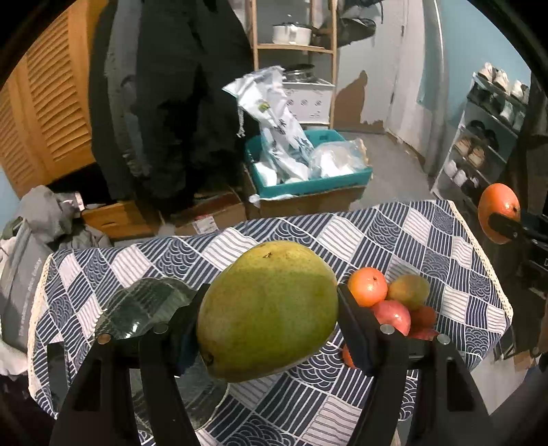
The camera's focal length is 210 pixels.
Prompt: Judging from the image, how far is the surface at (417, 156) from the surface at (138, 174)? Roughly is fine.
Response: 75 in

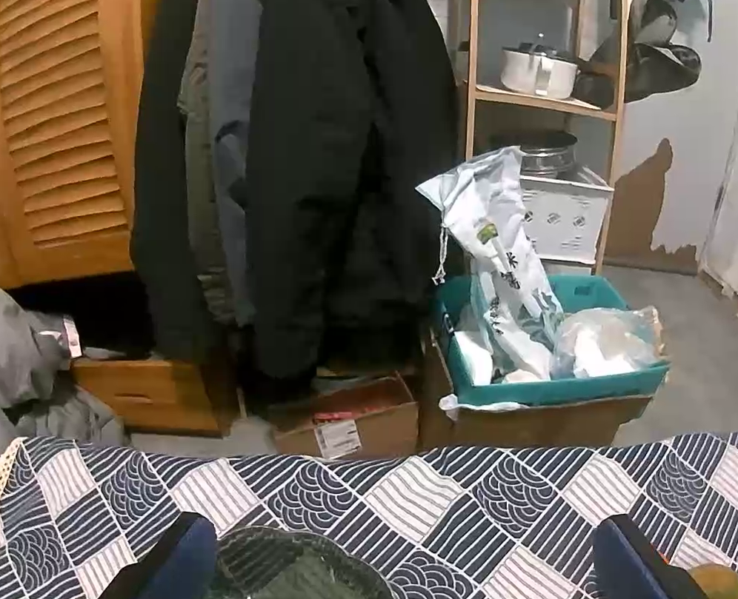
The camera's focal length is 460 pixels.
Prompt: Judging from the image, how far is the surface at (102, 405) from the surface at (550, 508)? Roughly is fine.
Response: 36 in

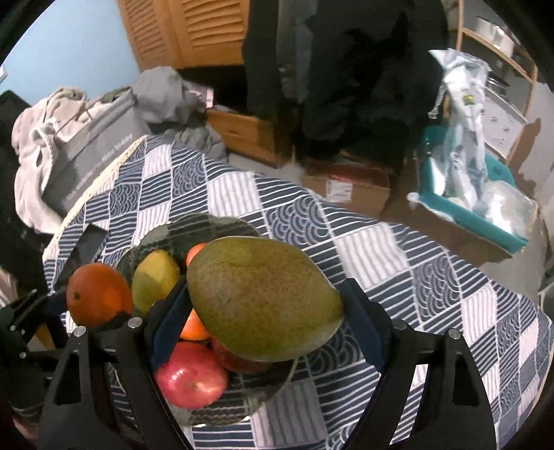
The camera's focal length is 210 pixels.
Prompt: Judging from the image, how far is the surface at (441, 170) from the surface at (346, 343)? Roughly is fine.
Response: 17 in

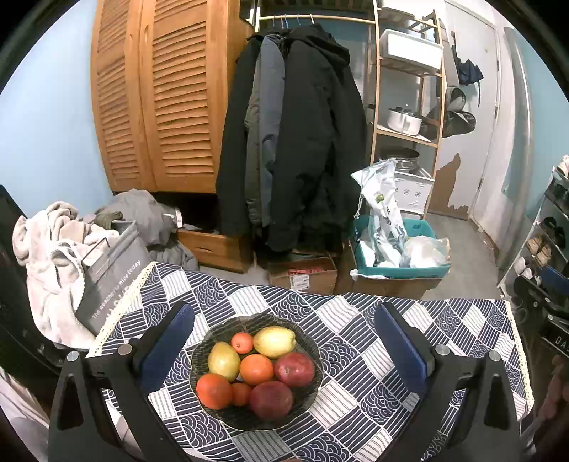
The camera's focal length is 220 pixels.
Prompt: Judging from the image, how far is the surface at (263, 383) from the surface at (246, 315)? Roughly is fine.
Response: 7 in

